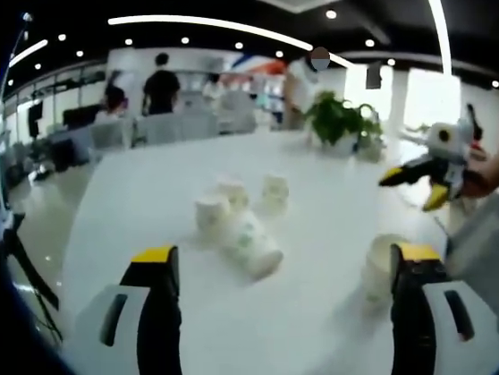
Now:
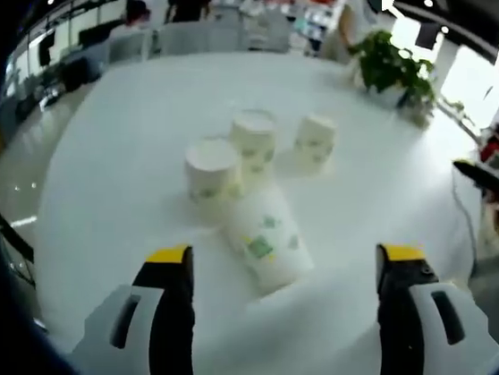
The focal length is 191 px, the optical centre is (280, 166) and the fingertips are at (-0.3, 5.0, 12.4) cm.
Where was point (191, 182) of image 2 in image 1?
[200, 213]
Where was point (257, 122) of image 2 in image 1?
[233, 181]
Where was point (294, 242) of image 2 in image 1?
[266, 237]
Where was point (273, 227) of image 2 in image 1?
[251, 228]
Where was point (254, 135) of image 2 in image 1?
[234, 188]
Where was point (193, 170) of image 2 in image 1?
[201, 206]
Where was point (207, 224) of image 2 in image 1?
[211, 246]
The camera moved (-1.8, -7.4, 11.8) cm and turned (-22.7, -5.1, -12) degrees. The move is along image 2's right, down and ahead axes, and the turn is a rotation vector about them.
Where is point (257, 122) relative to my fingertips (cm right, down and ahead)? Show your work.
Match in image 1: (233, 181)
Lens distortion: too large to triangulate
Depth: about 21.8 cm
Right of the camera: about -2.7 cm
Down from the camera: about -5.2 cm
Offset = (right, down, depth) - fingertips = (-2.7, -5.2, 21.8) - (-0.3, 5.0, 12.4) = (-2.4, -10.2, 9.4) cm
Is that point where the fingertips would close? no
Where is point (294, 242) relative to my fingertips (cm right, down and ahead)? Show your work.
Match in image 1: (266, 237)
Lens distortion: small
With the camera's turn undone = (266, 237) rotated by (22.7, 5.1, 12) degrees = (278, 156)
Parallax in y = 156 - 242 = -86 px
Pixels from centre = 156 - 166 = -10 px
Depth = (focal length * move down - pixels from centre * move ahead) / parallax = (191 * (-7.4) - (-10) * 11.8) / (-86) = (-1413.4 - (-118)) / (-86) = -1295.4 / (-86) = 15.1 cm
Right of the camera: about 1.2 cm
Down from the camera: about 6.3 cm
Offset = (right, down, depth) - fingertips = (1.2, 6.3, 15.1) - (-0.3, 5.0, 12.4) = (1.5, 1.3, 2.7) cm
Is that point where the fingertips would close? no
